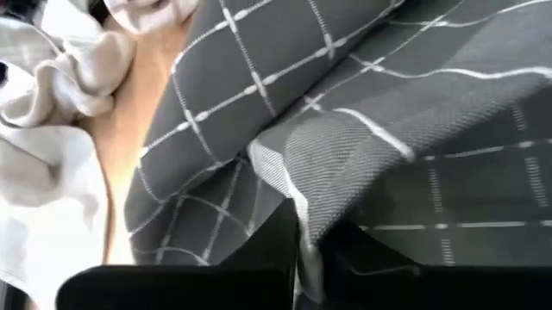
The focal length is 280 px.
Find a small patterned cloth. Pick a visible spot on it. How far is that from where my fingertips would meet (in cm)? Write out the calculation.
Where the fingertips would meet: pixel (304, 206), depth ≈ 11.0 cm
Small patterned cloth: pixel (142, 15), depth ≈ 26.7 cm
Forward = object depth - fingertip depth = 26.7 - 11.0 = 15.7 cm
Right of the fingertips ≈ -14.1 cm
Down from the fingertips ≈ -15.6 cm
Straight-line distance = √(forward² + right² + down²) = √(15.7² + (-14.1)² + (-15.6)²) = 26.2 cm
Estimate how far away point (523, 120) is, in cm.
11.4
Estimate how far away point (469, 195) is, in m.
0.12
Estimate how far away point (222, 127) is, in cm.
15.4
